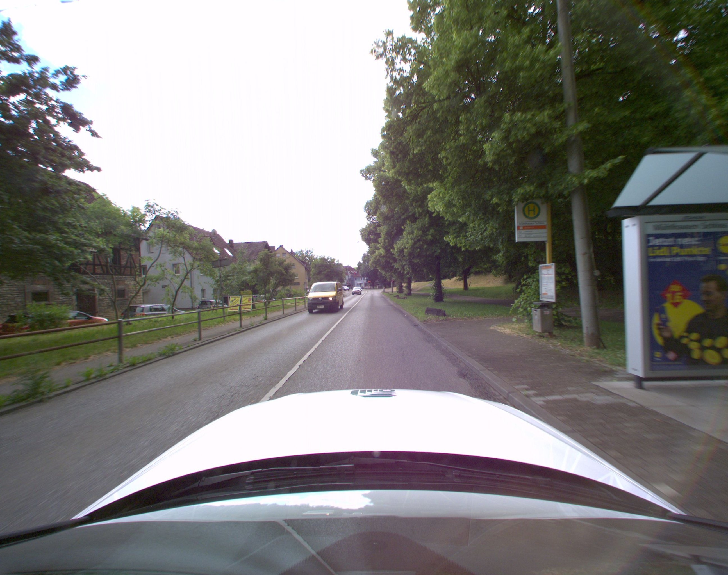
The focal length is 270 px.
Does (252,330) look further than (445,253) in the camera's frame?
No

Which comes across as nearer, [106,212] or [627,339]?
[627,339]

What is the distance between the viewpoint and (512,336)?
282 inches

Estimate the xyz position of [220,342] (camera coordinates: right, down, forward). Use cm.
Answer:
(-452, 169, 826)

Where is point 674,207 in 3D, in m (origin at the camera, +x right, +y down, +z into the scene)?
(3.87, -0.98, 3.45)

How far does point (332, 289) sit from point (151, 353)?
40.7ft

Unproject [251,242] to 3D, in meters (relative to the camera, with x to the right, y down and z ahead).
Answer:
(-20.74, -7.54, 48.03)

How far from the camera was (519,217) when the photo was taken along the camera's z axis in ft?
21.7

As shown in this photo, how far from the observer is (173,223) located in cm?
1111

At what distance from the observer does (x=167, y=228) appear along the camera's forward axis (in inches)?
429

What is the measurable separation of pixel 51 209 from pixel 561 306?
50.3ft

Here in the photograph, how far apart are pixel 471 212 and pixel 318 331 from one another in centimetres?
616

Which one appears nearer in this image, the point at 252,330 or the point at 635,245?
the point at 635,245

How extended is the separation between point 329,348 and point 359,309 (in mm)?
11171

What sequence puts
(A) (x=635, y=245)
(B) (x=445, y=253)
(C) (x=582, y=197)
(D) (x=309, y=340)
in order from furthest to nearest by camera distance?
1. (B) (x=445, y=253)
2. (D) (x=309, y=340)
3. (C) (x=582, y=197)
4. (A) (x=635, y=245)

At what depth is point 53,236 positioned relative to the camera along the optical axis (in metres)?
6.98

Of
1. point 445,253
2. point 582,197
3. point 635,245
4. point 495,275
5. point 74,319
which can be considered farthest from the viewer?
point 495,275

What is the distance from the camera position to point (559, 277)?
7.55 metres

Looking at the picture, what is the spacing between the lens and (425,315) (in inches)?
471

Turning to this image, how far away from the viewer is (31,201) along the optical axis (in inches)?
231

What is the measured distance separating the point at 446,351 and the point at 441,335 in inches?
61.1

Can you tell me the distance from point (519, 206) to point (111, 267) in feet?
46.5

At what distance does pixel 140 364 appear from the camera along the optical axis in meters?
5.70
